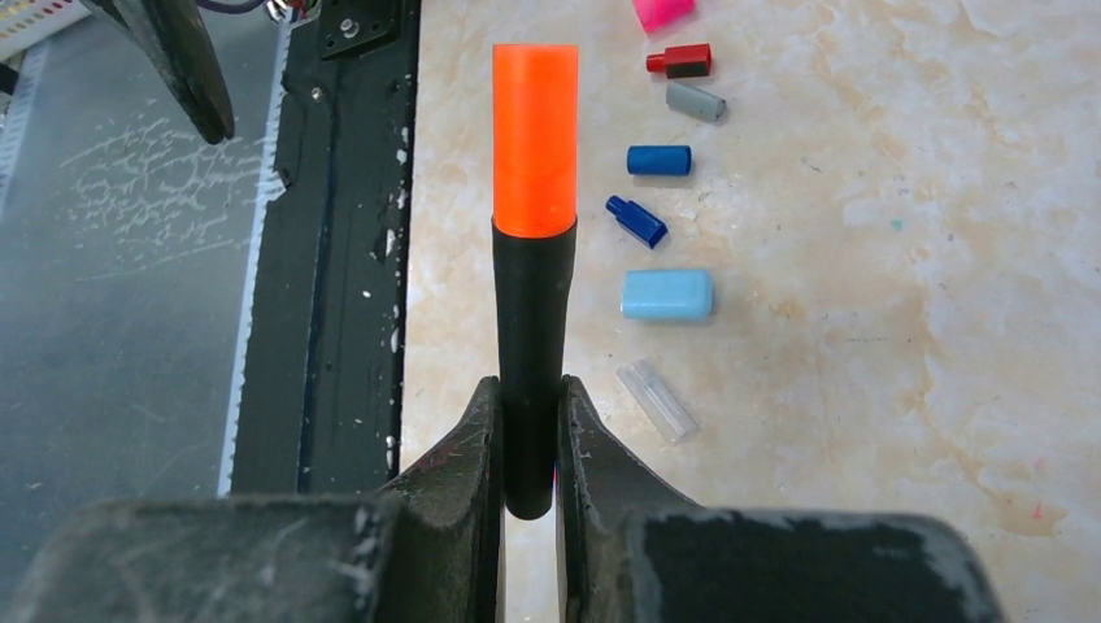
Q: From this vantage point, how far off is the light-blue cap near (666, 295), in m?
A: 0.259 meters
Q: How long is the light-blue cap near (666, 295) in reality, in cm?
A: 4.1 centimeters
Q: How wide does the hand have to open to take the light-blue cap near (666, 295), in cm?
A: 2.3 centimeters
